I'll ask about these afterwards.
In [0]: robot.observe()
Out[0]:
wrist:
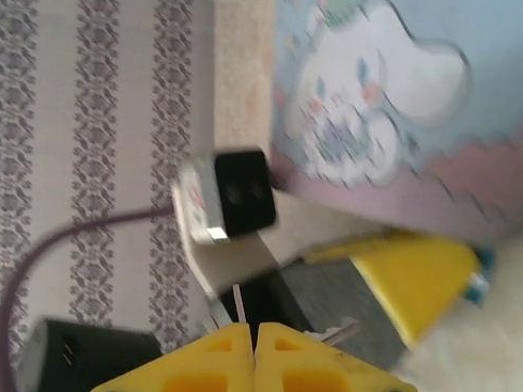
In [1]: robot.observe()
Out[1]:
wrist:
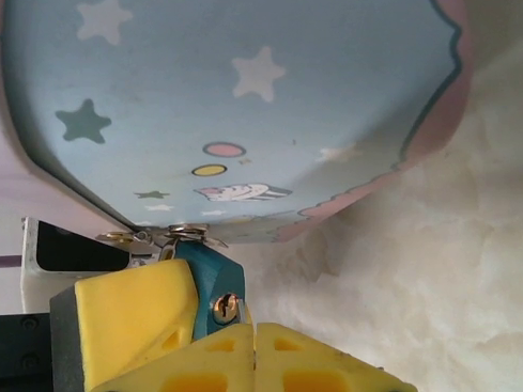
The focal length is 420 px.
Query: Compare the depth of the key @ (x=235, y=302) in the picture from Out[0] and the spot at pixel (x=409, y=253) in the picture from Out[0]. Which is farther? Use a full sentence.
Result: Of the pair the key @ (x=235, y=302) in the picture from Out[0] and the spot at pixel (x=409, y=253) in the picture from Out[0], the one farther out is the key @ (x=235, y=302) in the picture from Out[0].
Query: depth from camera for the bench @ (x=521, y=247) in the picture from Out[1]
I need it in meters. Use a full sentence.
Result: The range from the camera to the bench @ (x=521, y=247) in the picture from Out[1] is 0.11 meters.
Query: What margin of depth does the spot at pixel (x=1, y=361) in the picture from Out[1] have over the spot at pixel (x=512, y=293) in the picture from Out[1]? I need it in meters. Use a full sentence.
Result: The depth of the spot at pixel (x=1, y=361) in the picture from Out[1] exceeds that of the spot at pixel (x=512, y=293) in the picture from Out[1] by 0.03 meters.
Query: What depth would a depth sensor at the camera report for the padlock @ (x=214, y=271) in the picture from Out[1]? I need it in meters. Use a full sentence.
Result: The estimated depth of the padlock @ (x=214, y=271) in the picture from Out[1] from the camera is 0.12 meters.
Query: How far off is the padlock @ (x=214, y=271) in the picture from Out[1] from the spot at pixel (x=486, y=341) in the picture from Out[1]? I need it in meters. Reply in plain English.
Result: Straight-line distance, the spot at pixel (x=486, y=341) in the picture from Out[1] to the padlock @ (x=214, y=271) in the picture from Out[1]: 0.08 meters.
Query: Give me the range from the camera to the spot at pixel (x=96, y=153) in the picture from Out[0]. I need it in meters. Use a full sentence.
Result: Relative to the camera, the spot at pixel (x=96, y=153) in the picture from Out[0] sits at a depth of 0.73 meters.
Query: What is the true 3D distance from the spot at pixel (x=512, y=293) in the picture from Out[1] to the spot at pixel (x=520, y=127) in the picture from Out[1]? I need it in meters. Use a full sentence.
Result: The segment joining the spot at pixel (x=512, y=293) in the picture from Out[1] and the spot at pixel (x=520, y=127) in the picture from Out[1] has a length of 0.05 meters.
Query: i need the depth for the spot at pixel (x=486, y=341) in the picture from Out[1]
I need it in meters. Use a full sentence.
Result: The spot at pixel (x=486, y=341) in the picture from Out[1] sits 0.13 meters from the camera.
